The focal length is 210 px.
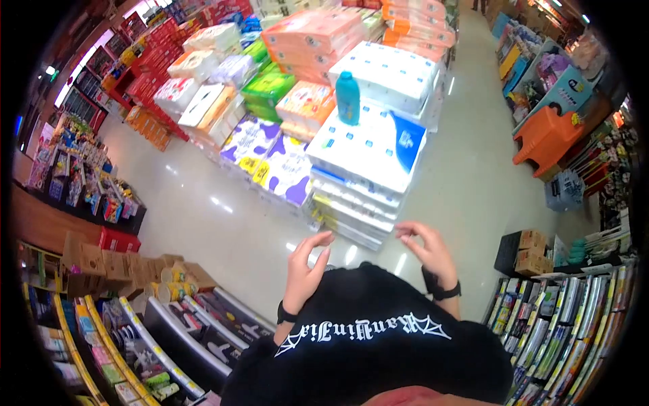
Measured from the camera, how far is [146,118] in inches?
58.03

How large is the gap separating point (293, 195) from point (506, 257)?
171.5 centimetres

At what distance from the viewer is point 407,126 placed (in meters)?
0.630

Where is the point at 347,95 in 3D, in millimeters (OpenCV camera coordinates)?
(51, -305, 527)

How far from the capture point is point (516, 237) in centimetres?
112.4

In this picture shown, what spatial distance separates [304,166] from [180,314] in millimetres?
1086

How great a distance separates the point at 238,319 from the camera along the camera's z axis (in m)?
1.126

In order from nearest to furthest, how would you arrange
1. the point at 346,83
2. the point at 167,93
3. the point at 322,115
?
the point at 346,83, the point at 322,115, the point at 167,93

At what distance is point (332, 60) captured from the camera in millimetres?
669

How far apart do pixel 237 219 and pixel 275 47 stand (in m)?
1.602

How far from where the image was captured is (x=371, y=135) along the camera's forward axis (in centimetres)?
62.7

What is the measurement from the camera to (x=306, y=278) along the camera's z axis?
12.68 inches

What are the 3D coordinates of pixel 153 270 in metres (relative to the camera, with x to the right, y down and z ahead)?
(-1.349, 0.513, 1.093)

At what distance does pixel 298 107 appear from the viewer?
0.787 meters

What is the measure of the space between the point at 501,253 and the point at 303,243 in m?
1.807

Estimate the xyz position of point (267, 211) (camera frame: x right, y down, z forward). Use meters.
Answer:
(-0.476, 0.062, 1.537)

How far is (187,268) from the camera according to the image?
1262 mm

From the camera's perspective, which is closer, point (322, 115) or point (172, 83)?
point (322, 115)

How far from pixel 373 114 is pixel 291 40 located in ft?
1.521

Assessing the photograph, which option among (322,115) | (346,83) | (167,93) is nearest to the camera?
(346,83)

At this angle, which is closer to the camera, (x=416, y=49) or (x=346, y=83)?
(x=346, y=83)

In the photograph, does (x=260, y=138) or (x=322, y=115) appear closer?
(x=322, y=115)

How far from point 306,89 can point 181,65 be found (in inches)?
34.01
